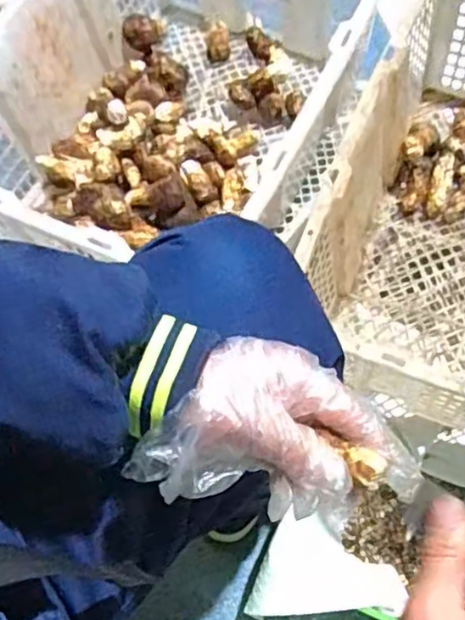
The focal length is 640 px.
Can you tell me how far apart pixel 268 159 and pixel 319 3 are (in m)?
0.306

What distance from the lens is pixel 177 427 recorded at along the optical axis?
320 mm

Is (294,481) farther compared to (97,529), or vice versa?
(97,529)

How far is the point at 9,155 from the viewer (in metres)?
0.825

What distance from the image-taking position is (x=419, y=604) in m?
0.268

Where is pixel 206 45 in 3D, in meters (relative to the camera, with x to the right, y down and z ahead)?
(-0.028, -0.333, 0.923)

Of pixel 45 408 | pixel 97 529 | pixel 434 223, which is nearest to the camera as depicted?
pixel 45 408

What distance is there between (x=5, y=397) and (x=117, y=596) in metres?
0.176

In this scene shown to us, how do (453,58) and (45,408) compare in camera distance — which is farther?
(453,58)

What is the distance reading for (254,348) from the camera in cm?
34.7

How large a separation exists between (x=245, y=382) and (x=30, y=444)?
10.9 cm

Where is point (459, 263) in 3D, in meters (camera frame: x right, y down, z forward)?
(0.258, -0.049, 0.725)

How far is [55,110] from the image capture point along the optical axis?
855 millimetres

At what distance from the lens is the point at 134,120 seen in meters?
0.813

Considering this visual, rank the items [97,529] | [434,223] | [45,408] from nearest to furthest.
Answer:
1. [45,408]
2. [97,529]
3. [434,223]

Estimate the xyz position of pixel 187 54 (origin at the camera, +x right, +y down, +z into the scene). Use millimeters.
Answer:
(-53, -324, 934)

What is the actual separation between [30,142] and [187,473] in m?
0.604

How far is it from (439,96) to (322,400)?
0.640m

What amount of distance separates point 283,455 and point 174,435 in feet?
0.189

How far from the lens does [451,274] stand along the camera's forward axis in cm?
71.9

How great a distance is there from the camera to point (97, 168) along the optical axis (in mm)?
797

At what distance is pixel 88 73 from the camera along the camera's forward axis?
88.1 cm
